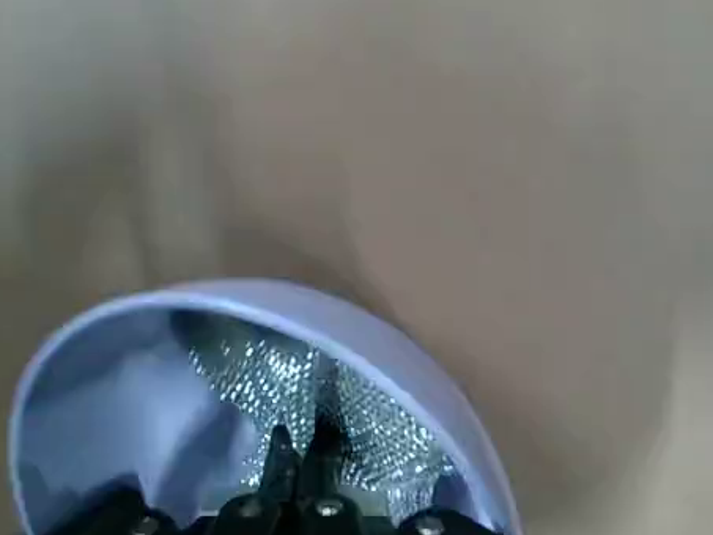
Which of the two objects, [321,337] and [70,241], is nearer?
[321,337]

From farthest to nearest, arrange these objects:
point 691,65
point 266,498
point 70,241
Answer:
point 70,241 > point 691,65 > point 266,498

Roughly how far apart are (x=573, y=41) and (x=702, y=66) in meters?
0.03

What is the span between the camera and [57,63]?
19.2cm

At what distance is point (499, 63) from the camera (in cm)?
15.4

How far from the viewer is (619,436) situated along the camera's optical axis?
0.17 meters

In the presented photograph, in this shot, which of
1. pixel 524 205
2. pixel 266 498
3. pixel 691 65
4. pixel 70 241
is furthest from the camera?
pixel 70 241

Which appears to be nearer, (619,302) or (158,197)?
(619,302)

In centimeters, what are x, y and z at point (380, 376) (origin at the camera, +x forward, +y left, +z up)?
(12.9, -0.5, -2.3)

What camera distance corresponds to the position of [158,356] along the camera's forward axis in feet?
0.59

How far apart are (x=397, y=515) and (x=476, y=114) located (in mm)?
107

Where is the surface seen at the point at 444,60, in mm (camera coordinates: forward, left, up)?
(157, -23, 54)

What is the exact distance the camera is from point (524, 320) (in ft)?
0.56

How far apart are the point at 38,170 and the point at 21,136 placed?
0.01 metres

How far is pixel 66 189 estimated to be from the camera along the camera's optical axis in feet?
0.67

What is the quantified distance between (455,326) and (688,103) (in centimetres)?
8.3

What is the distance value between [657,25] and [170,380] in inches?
6.37

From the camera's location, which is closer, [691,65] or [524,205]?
[691,65]

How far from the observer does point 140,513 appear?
0.11 m

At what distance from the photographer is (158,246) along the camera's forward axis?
20.1 cm

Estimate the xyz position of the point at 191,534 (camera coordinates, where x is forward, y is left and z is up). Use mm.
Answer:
(112, 30, -49)

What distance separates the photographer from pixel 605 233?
0.16 m

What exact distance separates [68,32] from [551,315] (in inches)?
6.71
